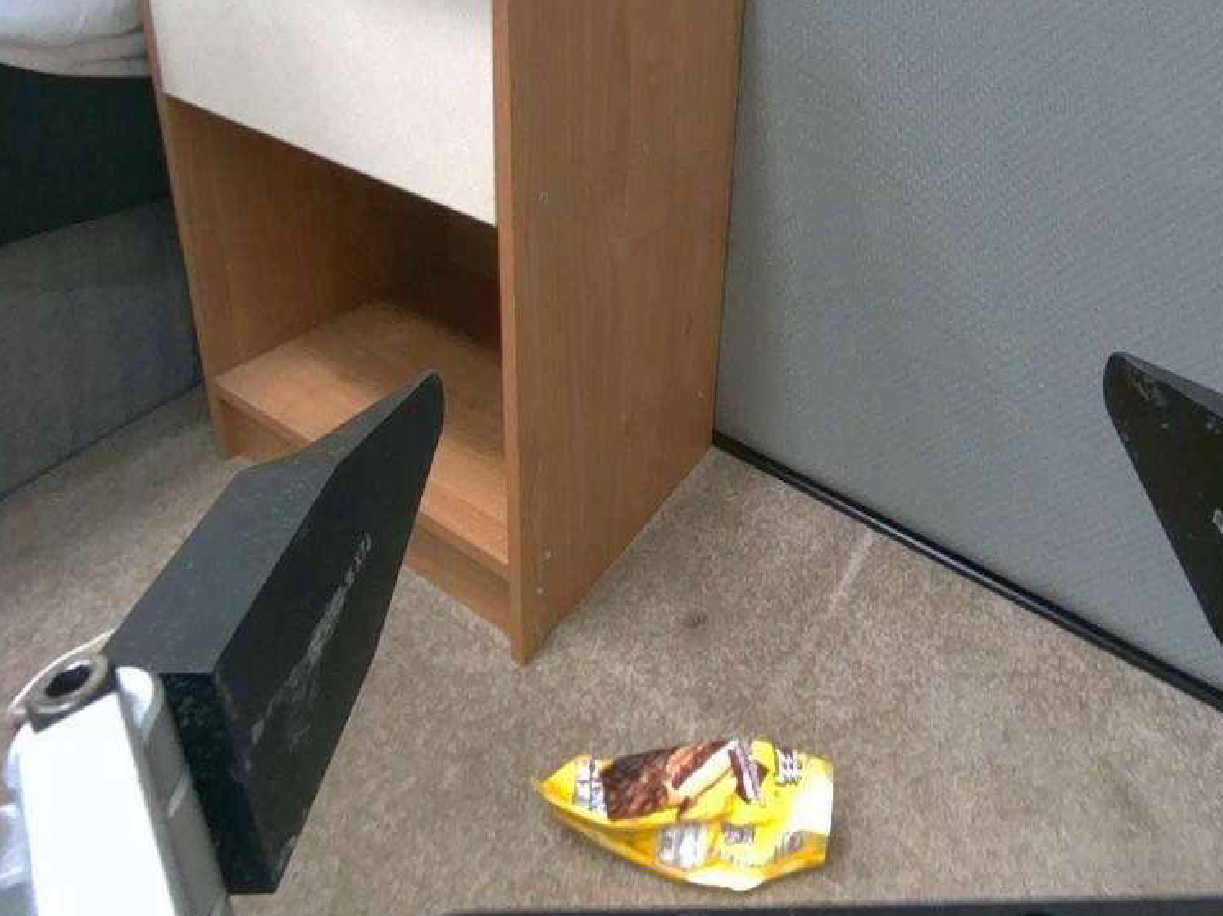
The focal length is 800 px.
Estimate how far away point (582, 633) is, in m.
0.647
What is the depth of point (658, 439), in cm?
74.3
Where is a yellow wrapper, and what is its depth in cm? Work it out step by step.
Location: (694, 807)
Edge pixels: (554, 815), (832, 815)
Span in pixels = 832 − 554 = 278 px
True span ≈ 17.7 cm
Depth = focal length × true span ÷ span in pixels = 800 × 17.7 ÷ 278 = 50.9 cm
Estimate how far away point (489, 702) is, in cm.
58.9
